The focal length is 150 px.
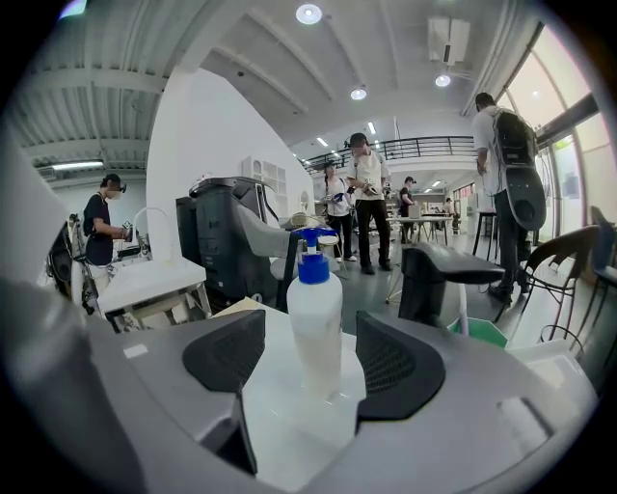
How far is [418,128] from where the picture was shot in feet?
11.168

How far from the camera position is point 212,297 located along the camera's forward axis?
1093 mm

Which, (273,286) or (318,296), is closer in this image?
(318,296)

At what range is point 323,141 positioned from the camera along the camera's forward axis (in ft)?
17.333

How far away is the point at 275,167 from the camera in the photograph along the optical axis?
2.672 metres

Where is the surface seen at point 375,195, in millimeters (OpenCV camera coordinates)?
(752, -537, 1534)

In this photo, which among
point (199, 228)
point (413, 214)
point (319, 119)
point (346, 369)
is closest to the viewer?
point (346, 369)

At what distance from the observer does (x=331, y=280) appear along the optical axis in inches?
5.53

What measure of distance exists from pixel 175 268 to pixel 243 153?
2434 millimetres

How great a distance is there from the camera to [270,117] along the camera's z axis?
4.206 metres

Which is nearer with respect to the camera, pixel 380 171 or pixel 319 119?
pixel 380 171

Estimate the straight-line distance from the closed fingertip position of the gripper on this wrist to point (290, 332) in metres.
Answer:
0.172

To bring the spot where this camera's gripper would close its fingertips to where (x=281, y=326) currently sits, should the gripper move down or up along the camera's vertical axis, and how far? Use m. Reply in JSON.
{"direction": "down", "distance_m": 0.106}

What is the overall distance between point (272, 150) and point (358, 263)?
111.94 inches

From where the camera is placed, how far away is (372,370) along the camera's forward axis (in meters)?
0.065

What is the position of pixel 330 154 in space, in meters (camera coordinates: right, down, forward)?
(0.854, -3.571, 5.400)

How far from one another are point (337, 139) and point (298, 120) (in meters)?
1.725

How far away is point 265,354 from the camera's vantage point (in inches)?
7.72

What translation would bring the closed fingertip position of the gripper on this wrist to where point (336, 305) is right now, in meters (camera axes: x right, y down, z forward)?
(0.032, 0.003, 0.016)

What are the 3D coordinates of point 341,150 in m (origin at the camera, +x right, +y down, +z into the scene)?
(1.278, -3.635, 5.115)

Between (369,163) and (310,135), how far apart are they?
495.8 cm

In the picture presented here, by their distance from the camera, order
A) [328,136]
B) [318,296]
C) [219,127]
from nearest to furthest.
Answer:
[318,296] → [219,127] → [328,136]

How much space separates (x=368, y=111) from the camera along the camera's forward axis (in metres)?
3.808

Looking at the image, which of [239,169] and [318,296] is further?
[239,169]

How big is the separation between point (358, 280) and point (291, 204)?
234.5 centimetres

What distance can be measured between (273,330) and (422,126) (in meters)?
6.282

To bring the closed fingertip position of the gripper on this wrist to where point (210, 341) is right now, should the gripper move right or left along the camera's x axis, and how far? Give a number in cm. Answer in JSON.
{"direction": "left", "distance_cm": 3.3}
